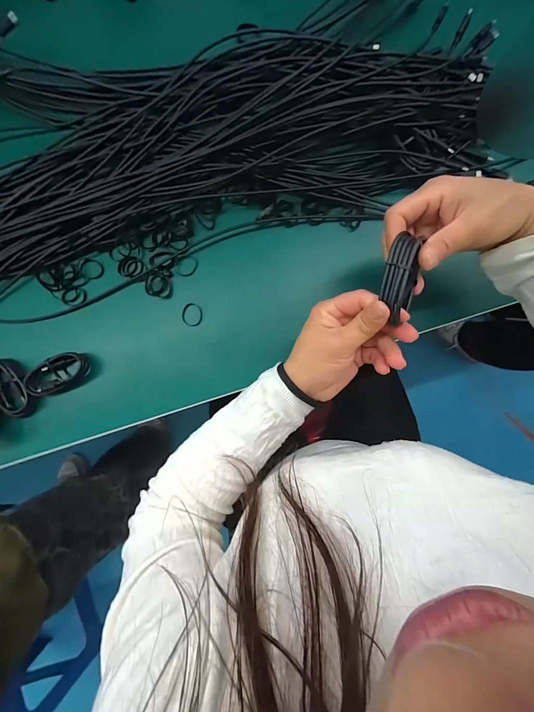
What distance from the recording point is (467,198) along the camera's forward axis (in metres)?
0.246

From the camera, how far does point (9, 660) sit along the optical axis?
429 millimetres

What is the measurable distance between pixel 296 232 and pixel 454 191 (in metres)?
0.189

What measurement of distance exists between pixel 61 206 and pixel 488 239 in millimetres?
455

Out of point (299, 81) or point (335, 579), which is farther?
point (299, 81)

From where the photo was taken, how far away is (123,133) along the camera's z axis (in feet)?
1.227

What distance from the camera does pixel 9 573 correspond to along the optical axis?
1.409 feet

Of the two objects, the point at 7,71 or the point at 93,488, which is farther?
the point at 93,488

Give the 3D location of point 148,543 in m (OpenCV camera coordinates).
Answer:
(-0.103, 0.163, 0.271)

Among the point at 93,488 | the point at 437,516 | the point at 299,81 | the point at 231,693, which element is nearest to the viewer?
the point at 231,693

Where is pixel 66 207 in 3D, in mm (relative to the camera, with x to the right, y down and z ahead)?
(-241, -179, 377)

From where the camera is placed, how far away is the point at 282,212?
15.00 inches

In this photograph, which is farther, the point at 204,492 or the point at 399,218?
the point at 204,492

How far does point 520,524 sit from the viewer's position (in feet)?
0.651

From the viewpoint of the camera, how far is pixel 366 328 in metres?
0.260

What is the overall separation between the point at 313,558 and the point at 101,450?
1.088m

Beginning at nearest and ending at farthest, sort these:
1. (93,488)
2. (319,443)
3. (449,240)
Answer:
(449,240), (319,443), (93,488)

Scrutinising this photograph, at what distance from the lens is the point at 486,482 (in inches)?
9.02

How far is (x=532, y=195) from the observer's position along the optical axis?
253mm

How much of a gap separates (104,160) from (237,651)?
478 mm

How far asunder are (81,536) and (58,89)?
0.713m

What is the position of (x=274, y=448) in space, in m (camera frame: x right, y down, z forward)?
(0.007, 0.095, 0.321)

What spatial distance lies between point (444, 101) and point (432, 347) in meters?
0.837
